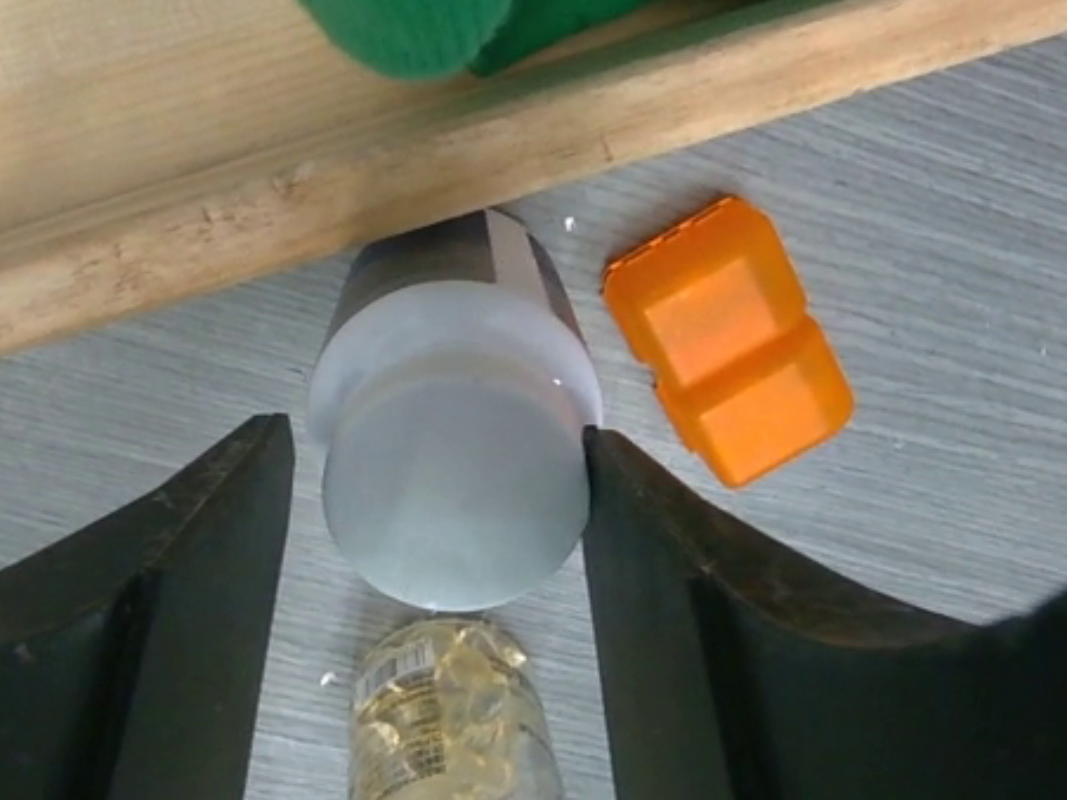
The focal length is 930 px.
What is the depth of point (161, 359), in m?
0.215
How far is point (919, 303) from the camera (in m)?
0.226
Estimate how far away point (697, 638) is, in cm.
7.9
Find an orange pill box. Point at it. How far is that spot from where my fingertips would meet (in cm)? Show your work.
Where the fingertips would meet: pixel (430, 439), depth ≈ 14.9 cm
Orange pill box: pixel (709, 300), depth ≈ 19.7 cm
Ahead = object depth - fingertip depth = 19.7 - 14.9 = 4.8 cm
Right of the fingertips ≈ 5.9 cm
Down from the fingertips ≈ -2.4 cm
Distance = sqrt(ahead^2 + right^2 + down^2) = sqrt(4.8^2 + 5.9^2 + (-2.4)^2) = 8.0 cm
